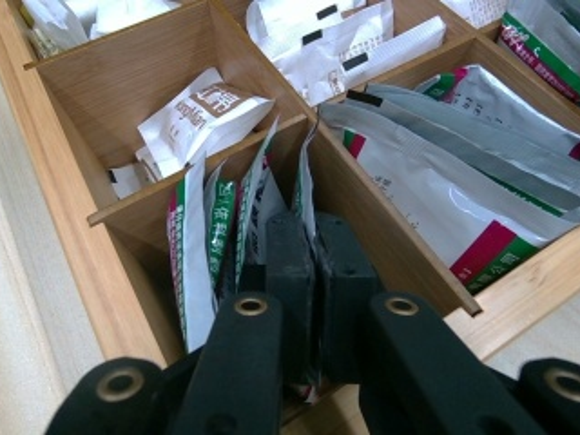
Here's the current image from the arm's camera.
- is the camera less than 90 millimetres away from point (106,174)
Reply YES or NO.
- NO.
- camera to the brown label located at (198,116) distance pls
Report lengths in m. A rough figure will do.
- ~0.15 metres.
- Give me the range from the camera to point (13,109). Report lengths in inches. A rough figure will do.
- ~5 inches.
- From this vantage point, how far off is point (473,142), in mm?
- ~116 millimetres.
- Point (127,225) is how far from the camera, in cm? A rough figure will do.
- ~11 centimetres.
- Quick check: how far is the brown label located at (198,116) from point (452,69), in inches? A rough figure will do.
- ~4 inches.
